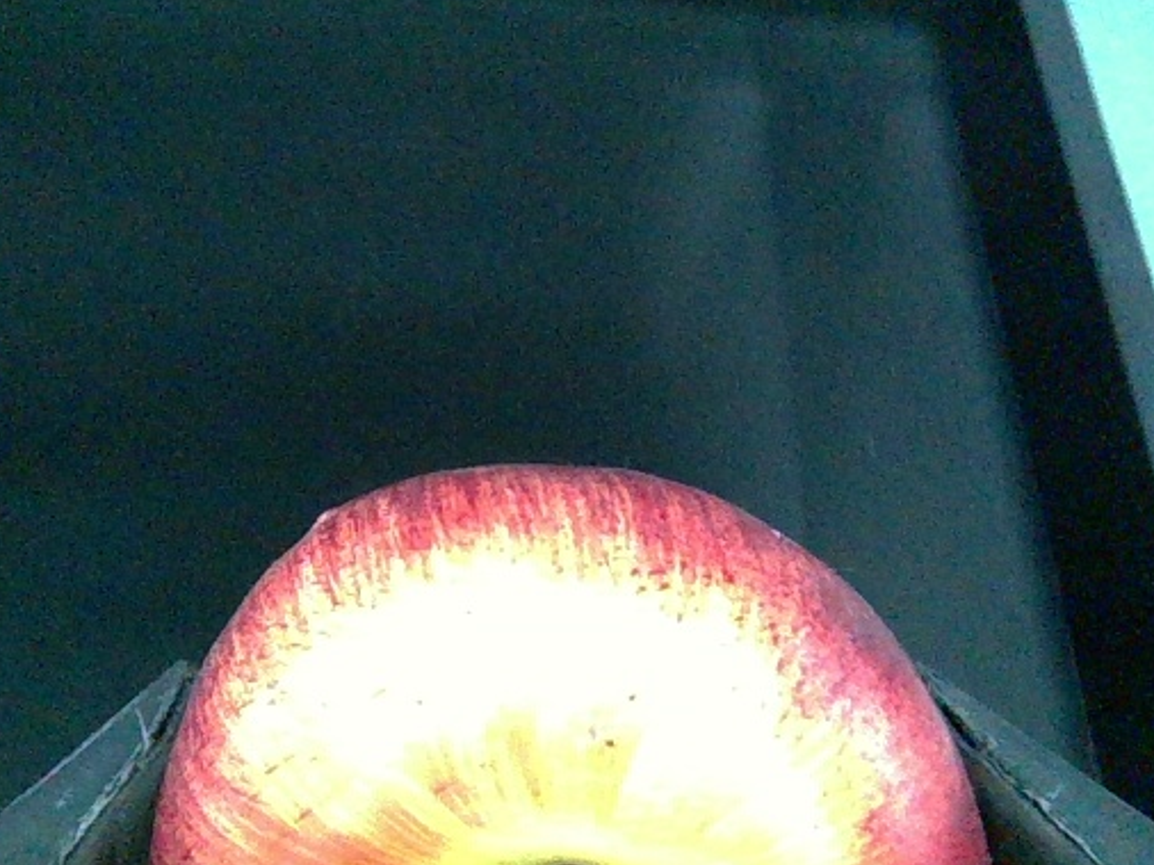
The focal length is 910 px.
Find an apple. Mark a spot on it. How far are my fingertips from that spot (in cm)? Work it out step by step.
Where the fingertips would meet: pixel (548, 701), depth ≈ 10.0 cm
Apple: pixel (569, 831), depth ≈ 6.8 cm
Forward = object depth − fingertip depth = 6.8 − 10.0 = -3.2 cm
Right of the fingertips ≈ -0.1 cm
Down from the fingertips ≈ 0.3 cm
Straight-line distance = √(forward² + right² + down²) = √((-3.2)² + (-0.1)² + 0.3²) = 3.2 cm
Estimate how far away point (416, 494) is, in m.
0.078
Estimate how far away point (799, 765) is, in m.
0.068
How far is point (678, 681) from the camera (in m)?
0.068
